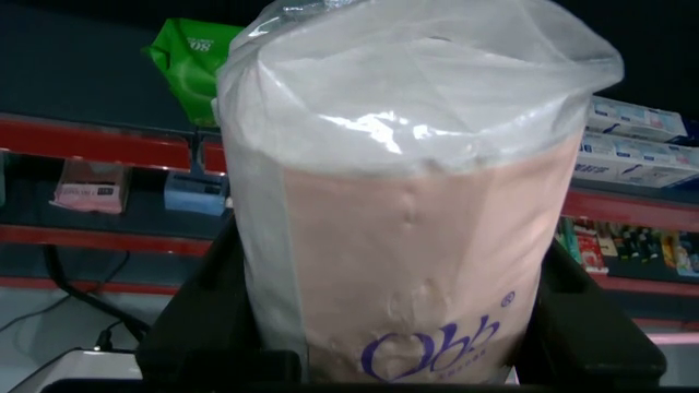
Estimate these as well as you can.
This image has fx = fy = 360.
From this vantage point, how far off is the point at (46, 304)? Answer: 1.03 m or so.
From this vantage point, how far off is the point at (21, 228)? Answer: 0.68 m or so.
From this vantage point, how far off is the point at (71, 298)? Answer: 1.05 m or so.
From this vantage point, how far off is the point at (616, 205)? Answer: 0.47 m or so.
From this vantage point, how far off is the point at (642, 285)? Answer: 0.92 m or so.
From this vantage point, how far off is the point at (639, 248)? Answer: 0.94 m or so.
